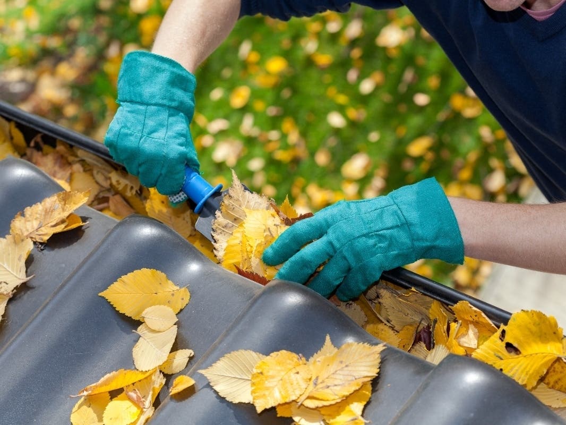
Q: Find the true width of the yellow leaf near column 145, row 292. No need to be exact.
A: 5 centimetres.
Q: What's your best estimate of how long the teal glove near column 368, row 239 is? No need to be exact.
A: 22 centimetres.
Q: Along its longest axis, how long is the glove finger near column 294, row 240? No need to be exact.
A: 8 centimetres.
